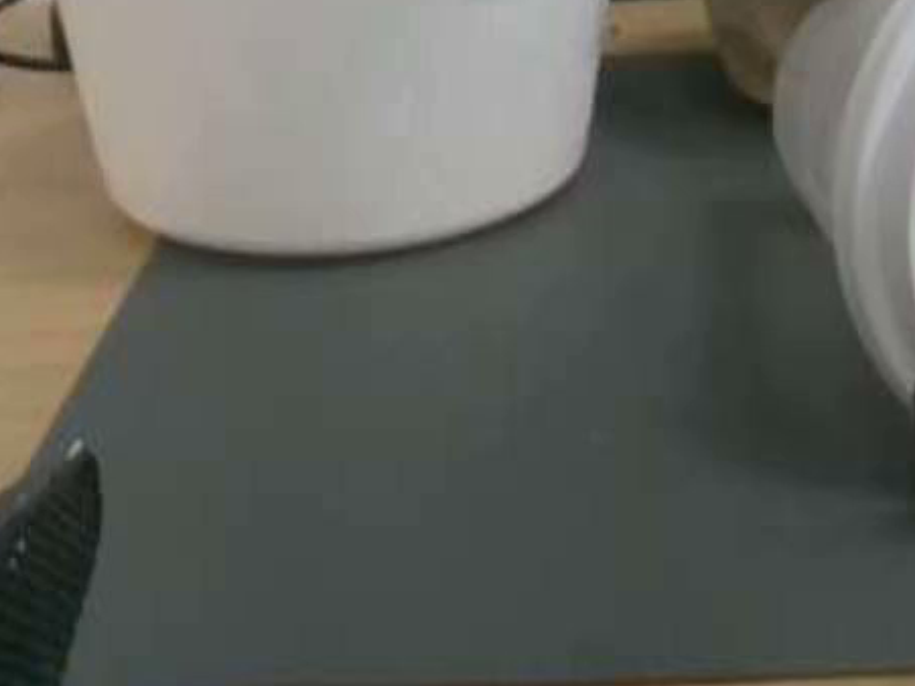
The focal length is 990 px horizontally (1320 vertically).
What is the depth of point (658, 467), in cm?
23.5
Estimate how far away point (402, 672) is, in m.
0.187
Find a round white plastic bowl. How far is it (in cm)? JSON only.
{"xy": [335, 35], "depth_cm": 30.3}
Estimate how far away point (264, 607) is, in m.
0.204
